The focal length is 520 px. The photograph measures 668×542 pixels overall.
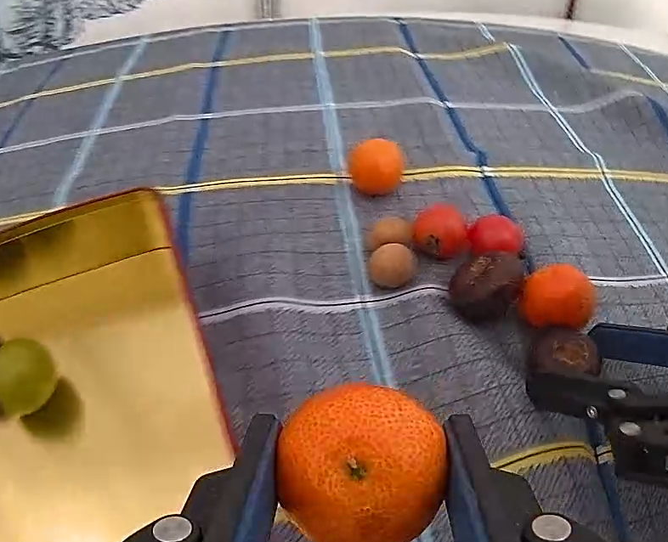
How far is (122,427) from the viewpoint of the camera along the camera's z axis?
230mm

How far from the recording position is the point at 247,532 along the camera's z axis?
0.078m

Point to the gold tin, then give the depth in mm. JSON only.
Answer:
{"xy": [44, 263], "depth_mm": 281}

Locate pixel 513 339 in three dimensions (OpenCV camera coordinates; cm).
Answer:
(9.3, 3.5, 26.0)

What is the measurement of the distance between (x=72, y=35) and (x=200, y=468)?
0.688 meters

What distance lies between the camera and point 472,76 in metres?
0.479

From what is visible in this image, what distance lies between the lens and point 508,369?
0.241 m

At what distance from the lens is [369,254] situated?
306mm

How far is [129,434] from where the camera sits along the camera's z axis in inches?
8.99

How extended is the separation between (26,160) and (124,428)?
0.289 m

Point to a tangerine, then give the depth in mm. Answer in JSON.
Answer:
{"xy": [360, 469], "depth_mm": 97}

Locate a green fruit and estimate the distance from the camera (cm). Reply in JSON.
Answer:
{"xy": [23, 375], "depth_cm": 21.5}

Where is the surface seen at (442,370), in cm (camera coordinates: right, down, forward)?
(5.3, 4.8, 24.7)

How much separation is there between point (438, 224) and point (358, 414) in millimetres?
199

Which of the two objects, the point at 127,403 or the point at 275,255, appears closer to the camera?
the point at 127,403

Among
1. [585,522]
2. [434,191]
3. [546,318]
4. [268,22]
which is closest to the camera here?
[585,522]

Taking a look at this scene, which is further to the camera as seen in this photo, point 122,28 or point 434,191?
point 122,28

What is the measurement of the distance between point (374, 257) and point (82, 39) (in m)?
0.634

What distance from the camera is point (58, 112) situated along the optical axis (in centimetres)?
44.9

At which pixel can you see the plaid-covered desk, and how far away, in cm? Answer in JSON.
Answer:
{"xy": [537, 127], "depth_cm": 41.4}

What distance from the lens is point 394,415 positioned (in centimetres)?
10.5
